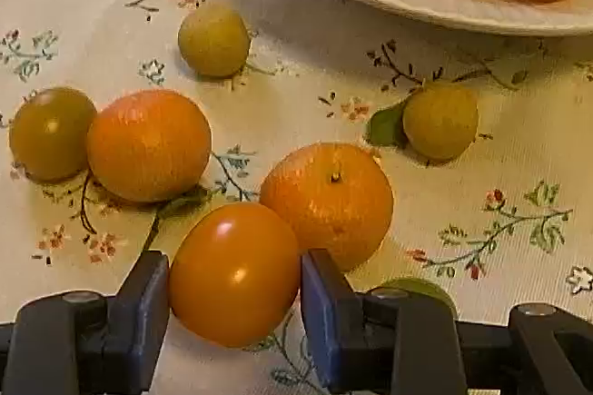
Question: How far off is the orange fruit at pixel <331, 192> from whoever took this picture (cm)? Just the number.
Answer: 18.2

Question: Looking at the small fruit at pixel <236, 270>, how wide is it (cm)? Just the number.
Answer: 2.7

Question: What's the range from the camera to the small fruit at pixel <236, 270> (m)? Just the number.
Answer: 0.135

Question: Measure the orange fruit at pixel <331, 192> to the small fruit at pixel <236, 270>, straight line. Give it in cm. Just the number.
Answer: 5.4

